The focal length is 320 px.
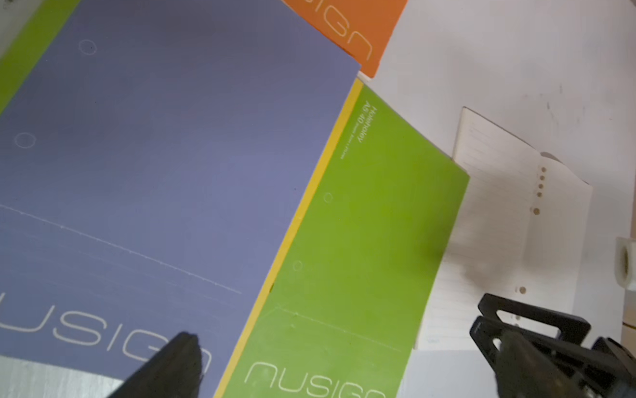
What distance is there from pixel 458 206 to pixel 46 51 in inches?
11.84

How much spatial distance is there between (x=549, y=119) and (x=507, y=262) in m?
0.172

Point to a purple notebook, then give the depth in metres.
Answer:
[163, 129], 0.179 metres

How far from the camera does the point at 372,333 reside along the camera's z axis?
0.262m

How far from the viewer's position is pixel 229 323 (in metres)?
0.209

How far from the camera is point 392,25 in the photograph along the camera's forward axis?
23.6 centimetres

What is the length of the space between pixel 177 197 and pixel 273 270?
0.073m

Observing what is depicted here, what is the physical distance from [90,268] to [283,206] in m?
0.101

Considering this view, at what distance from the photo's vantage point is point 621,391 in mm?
171

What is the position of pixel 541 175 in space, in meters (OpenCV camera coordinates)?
(0.269, -0.026, 0.360)

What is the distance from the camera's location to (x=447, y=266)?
29.8 centimetres

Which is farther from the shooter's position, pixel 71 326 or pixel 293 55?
pixel 293 55

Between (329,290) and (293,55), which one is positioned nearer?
(293,55)

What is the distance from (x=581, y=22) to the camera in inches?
14.49

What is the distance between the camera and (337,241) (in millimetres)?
236

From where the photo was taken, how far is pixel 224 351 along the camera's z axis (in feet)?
0.686

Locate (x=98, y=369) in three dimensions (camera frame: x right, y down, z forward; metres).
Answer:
(-0.108, 0.078, 0.181)

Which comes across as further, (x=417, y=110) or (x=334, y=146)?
(x=417, y=110)
